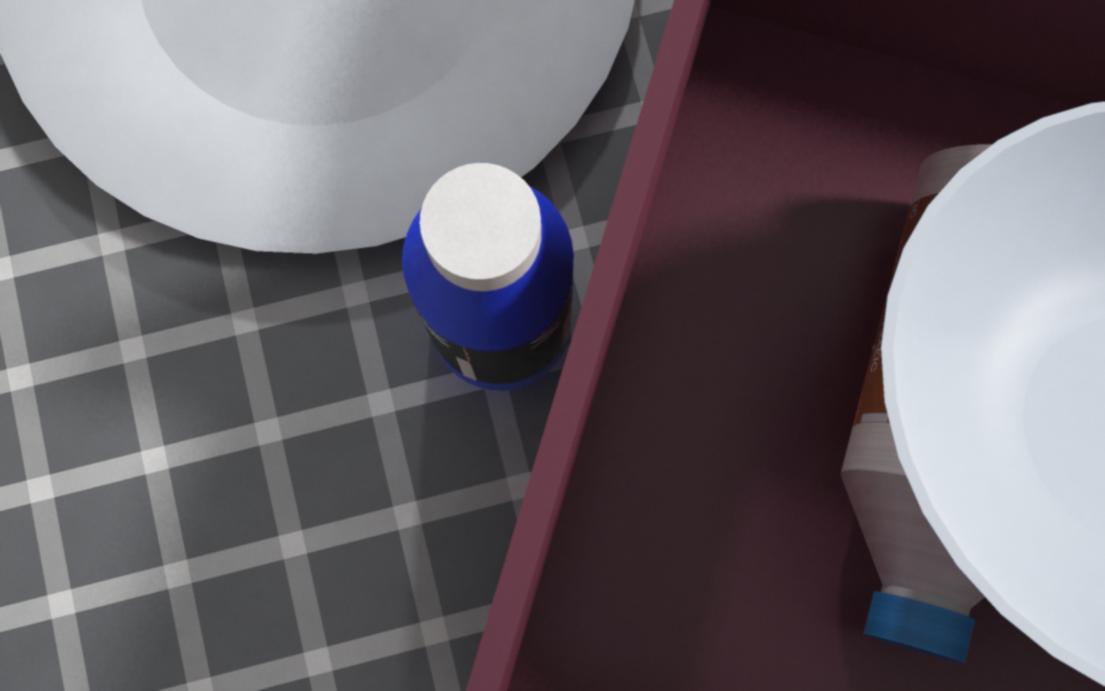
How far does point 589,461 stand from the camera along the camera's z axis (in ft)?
1.43

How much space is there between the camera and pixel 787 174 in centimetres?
45.5

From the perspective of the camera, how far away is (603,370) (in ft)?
1.45

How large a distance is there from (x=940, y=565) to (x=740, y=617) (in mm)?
74

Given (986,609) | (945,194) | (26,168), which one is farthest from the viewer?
(26,168)

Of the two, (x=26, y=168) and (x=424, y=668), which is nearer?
(x=424, y=668)

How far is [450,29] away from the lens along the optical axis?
464mm

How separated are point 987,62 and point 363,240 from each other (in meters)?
0.22

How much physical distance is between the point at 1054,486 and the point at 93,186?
1.072 ft

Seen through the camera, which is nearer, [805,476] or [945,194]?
[945,194]

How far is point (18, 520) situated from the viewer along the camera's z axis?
43.7 cm

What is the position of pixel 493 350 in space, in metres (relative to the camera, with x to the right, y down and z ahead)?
(-0.017, 0.001, 0.371)

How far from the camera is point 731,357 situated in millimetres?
443

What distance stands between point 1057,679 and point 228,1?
14.28 inches

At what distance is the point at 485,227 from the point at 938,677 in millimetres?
218

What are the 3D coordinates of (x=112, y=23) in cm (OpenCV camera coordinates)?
(-15.4, -11.3, 46.1)

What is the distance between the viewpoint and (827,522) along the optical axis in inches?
17.03

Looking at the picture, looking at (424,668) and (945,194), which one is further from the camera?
(424,668)

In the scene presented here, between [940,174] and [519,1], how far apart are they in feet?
0.52

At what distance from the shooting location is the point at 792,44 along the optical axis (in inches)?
18.26

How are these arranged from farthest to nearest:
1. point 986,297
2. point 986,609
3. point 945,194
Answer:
point 986,609 > point 986,297 > point 945,194

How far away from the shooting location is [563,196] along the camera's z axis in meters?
0.46

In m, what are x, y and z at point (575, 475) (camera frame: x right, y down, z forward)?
(0.008, 0.043, 0.436)
